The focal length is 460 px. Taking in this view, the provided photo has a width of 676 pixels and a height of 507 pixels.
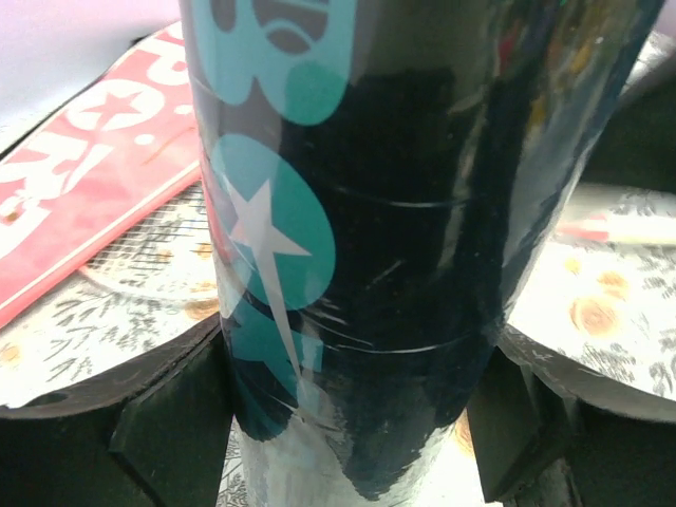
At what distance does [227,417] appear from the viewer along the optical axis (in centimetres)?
13.0

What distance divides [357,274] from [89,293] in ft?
1.31

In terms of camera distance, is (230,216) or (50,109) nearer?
(230,216)

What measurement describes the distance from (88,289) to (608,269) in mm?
463

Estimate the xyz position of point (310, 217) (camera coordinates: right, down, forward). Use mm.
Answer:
(-4, -5, 66)

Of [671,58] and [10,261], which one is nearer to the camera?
[671,58]

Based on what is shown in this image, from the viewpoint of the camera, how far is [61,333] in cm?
38.3

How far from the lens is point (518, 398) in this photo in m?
0.10

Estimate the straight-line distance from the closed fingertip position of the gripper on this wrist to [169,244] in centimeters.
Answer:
32.4

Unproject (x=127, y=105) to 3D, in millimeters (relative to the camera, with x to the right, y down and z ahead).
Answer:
(-234, -165, 519)

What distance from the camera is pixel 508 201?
0.207 ft

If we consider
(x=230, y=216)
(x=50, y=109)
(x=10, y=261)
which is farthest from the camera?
(x=50, y=109)

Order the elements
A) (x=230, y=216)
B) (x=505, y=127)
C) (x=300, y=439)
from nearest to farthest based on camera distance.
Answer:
1. (x=505, y=127)
2. (x=230, y=216)
3. (x=300, y=439)

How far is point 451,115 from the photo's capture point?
53mm

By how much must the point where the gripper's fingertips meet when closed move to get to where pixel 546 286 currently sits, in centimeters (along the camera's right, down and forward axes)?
(17.7, 0.9, 23.9)

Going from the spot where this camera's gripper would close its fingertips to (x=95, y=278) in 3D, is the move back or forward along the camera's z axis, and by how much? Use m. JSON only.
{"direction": "forward", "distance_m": 0.251}

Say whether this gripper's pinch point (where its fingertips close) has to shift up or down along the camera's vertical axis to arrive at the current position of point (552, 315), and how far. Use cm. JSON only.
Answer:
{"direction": "down", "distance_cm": 3.2}

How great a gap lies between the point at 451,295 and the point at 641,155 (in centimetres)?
12.0

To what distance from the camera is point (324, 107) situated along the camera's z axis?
0.06 meters

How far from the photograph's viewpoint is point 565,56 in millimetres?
51

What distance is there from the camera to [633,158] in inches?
5.88

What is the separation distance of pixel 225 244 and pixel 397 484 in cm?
7.8

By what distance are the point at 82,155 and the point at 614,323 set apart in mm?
523

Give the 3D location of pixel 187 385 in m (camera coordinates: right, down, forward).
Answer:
(-0.033, 0.029, 0.101)

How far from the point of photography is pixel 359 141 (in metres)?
0.06

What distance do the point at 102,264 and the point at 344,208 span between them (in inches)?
16.24

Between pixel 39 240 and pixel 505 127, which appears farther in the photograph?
pixel 39 240
